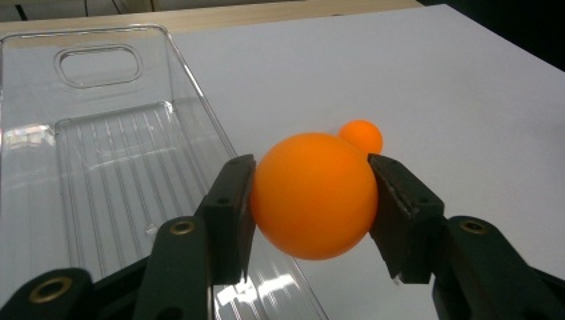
In camera coordinates, the small orange plastic ball @ (315, 195) has a depth of 7.0 cm.
Checking the point at (528, 158) against the point at (524, 226), the one with less depth is the point at (524, 226).
The estimated depth of the point at (379, 283) from the camera is 19.5 cm.
The camera sees the point at (116, 156) at a depth of 22.2 cm.
The depth of the point at (380, 22) is 46.6 cm.
